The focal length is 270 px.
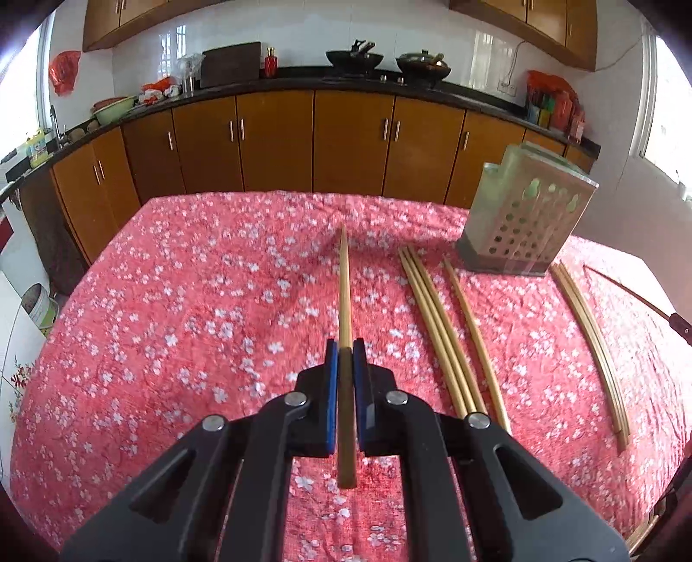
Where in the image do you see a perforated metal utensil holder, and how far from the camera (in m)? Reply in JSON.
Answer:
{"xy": [525, 215], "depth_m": 0.216}

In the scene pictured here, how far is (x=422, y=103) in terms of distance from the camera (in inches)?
41.35

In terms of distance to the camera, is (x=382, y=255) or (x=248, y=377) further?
(x=382, y=255)

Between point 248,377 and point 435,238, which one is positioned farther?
point 435,238

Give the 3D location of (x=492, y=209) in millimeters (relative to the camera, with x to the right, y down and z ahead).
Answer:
(144, -70, 224)

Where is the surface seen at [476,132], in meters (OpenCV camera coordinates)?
(0.707, -0.804, 1.136)

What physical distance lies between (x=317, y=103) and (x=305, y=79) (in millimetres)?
229

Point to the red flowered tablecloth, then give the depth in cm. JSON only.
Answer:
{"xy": [194, 311], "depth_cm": 20.5}

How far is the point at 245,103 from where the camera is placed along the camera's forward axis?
3.288 ft

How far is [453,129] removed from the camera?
113.8cm

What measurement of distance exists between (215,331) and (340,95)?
48.64 inches

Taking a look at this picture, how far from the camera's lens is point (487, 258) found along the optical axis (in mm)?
261

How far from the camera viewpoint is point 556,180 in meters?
0.180

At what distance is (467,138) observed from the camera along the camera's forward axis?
3.821ft

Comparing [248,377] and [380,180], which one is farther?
[380,180]

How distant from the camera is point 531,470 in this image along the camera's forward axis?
42mm

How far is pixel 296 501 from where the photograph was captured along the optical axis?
114 mm

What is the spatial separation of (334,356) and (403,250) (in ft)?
0.662

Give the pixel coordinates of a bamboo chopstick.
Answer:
(344, 285)

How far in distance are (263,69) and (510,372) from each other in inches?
75.94
